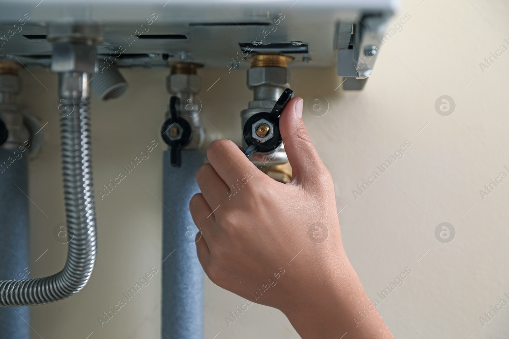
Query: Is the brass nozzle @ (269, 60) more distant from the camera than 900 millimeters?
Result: No
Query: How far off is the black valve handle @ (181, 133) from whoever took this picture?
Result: Its depth is about 368 millimeters.
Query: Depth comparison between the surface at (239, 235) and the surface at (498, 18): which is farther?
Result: My answer is the surface at (498, 18).
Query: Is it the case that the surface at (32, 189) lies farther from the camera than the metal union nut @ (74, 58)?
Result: Yes
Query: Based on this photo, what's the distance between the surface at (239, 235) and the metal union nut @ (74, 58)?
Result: Approximately 144 millimeters.
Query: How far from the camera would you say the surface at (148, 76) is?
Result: Roughly 406 millimeters from the viewpoint.
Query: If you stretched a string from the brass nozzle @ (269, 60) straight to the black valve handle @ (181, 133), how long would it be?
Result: Roughly 81 millimeters.
